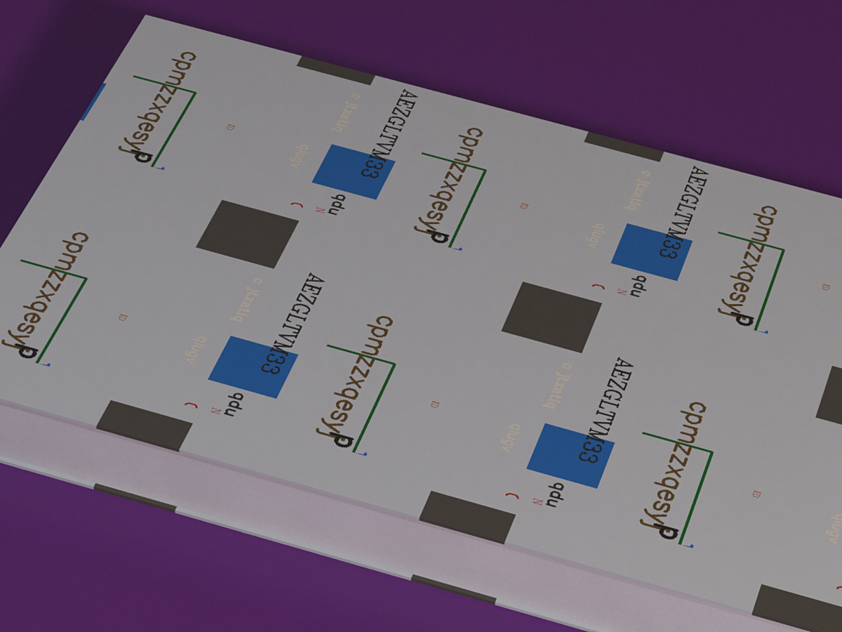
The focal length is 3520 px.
Prompt: Looking at this photo, is point (532,44) farther from the camera than point (48,456)?
Response: yes

Prompt: What distance separates point (737,80) from the camera?
Response: 108.1 cm

Prompt: Please report the distance between the lens and point (840,432).
Response: 93.3 cm

Prompt: Point (156,208) and point (48,456): distance?
Response: 8.8 cm

Prompt: Distance of point (162,21) from the lens?
Response: 103.8 cm

Prompt: What is the depth value of point (156,208)?
Response: 97.5 cm

Prompt: Find the depth of point (793,456).
Response: 92.5 cm

Prompt: Straight-line distance, point (840,432) to point (532,44)?
Response: 20.5 cm

